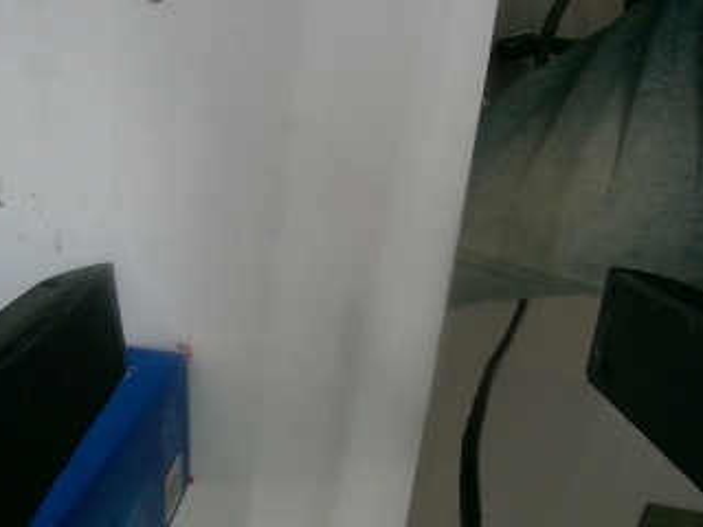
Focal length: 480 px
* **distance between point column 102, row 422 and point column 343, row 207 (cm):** 15.6
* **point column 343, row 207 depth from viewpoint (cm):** 24.9
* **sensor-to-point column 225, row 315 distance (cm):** 26.7
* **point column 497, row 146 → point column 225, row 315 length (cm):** 25.1
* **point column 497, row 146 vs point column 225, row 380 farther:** point column 497, row 146
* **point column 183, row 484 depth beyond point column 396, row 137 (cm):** 4.8
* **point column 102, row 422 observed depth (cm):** 20.9
